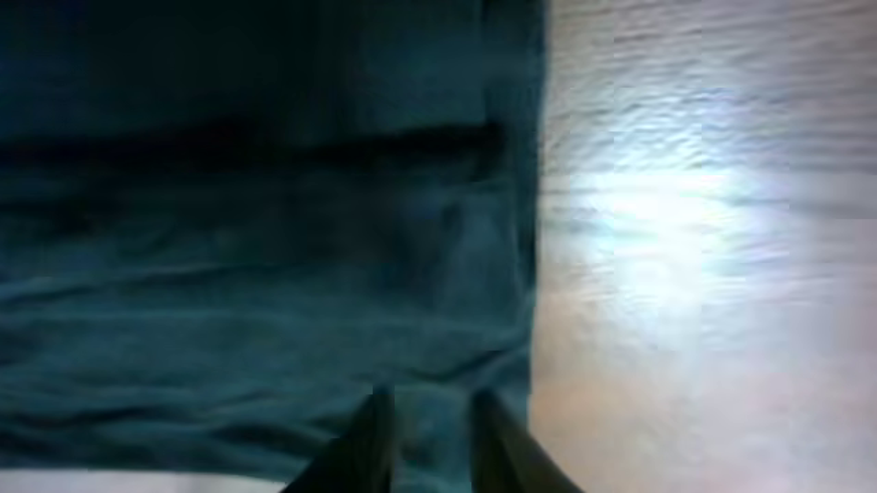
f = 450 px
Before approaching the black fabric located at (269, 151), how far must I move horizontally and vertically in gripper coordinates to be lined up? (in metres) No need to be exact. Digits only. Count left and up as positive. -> +0.04, +0.05
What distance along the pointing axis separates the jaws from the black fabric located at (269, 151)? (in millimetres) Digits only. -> 39
